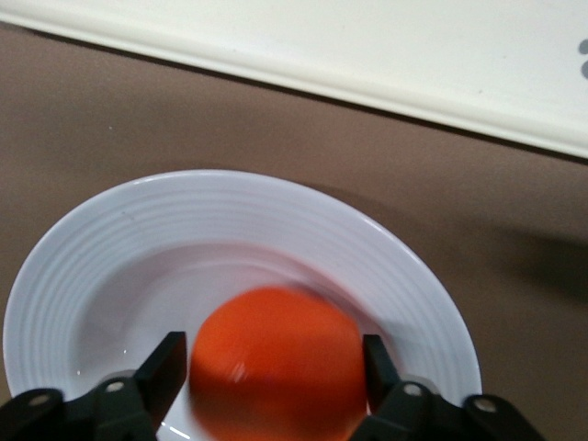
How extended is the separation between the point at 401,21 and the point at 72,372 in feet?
0.720

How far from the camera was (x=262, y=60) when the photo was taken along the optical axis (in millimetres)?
143

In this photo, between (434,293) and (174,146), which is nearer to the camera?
(434,293)

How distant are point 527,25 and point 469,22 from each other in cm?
2.0

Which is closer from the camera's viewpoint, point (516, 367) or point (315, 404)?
point (315, 404)

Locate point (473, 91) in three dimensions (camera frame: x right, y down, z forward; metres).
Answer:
(0.069, -0.052, 0.138)

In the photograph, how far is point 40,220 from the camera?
18.2cm

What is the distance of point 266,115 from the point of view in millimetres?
153

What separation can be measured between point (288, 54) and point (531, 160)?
0.108m

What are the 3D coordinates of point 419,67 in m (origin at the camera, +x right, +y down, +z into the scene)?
(0.048, -0.061, 0.138)

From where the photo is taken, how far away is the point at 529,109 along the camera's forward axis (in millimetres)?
138

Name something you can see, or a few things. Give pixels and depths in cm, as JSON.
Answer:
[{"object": "orange", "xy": [276, 363], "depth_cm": 12.4}, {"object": "plate", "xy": [110, 240], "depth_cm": 14.6}]

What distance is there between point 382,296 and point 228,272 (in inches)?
2.77

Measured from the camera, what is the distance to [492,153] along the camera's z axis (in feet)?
0.479

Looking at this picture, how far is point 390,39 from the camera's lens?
0.136 metres

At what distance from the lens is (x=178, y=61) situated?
5.76 inches

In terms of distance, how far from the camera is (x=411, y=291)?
0.464ft

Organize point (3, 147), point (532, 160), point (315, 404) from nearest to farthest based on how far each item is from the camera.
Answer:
point (315, 404)
point (532, 160)
point (3, 147)
